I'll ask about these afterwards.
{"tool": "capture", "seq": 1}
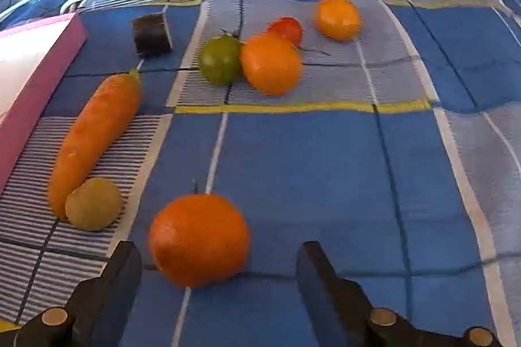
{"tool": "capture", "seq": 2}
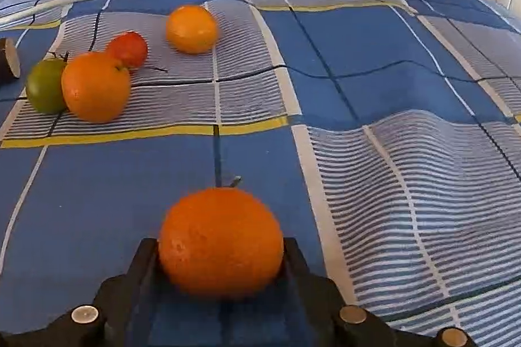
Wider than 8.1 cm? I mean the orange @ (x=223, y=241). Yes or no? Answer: No.
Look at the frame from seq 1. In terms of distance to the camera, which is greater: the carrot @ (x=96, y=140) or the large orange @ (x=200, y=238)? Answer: Farther: the carrot
